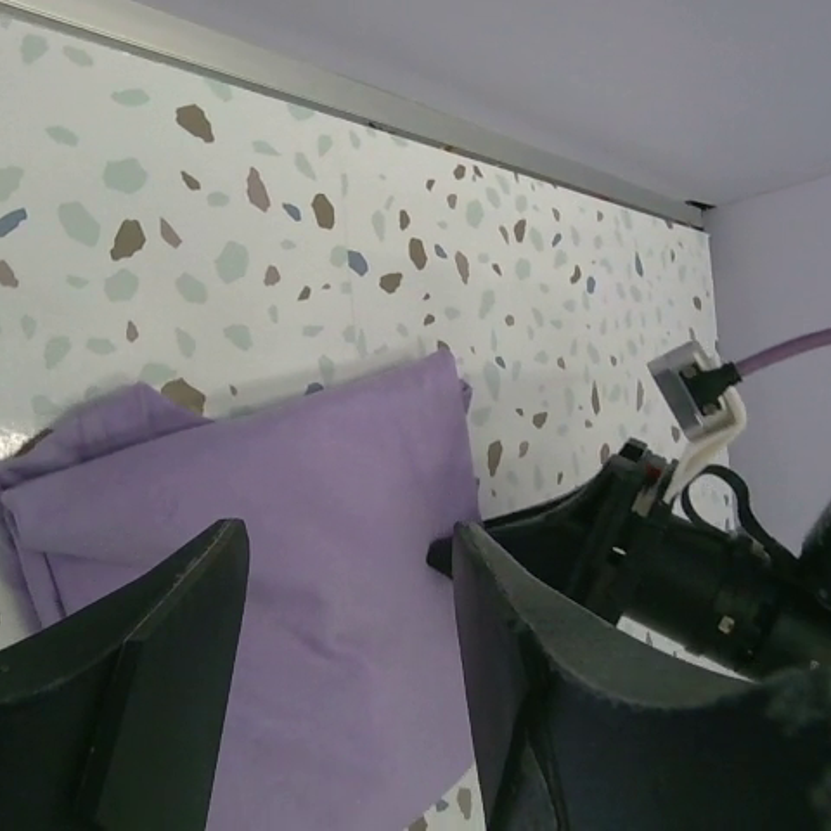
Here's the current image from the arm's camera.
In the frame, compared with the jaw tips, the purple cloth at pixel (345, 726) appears lower.
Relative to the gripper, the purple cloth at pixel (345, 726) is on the left.
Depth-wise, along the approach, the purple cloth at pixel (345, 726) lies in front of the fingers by 24 millimeters.
